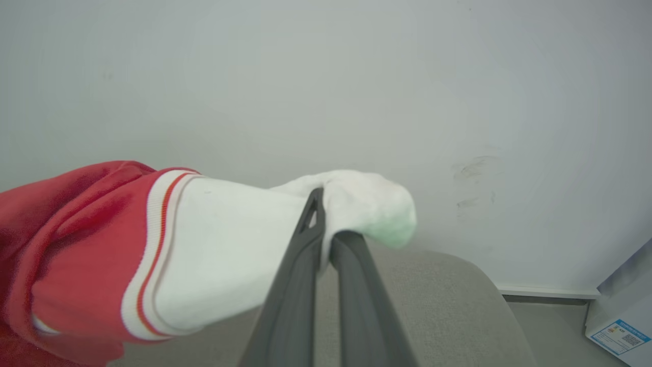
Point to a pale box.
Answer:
(619,325)

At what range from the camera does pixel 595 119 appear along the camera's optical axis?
17.60 inches

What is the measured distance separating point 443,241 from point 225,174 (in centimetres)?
55.5

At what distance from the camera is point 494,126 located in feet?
1.528

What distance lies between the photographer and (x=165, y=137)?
51.2 cm

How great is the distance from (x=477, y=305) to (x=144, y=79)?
27.22 inches

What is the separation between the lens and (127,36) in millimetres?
412

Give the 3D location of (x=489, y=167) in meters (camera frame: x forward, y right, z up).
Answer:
(0.511, 0.343, 0.026)

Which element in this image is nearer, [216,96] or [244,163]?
[216,96]

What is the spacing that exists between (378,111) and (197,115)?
34.7cm

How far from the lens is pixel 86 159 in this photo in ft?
1.814

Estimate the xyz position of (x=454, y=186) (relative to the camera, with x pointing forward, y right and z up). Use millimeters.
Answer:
(538, 282, -13)

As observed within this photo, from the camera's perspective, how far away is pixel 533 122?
45.7 cm

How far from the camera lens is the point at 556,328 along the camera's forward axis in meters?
0.616

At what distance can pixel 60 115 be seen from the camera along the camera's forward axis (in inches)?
19.56

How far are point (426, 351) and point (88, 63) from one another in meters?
0.726

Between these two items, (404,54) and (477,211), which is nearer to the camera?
(404,54)
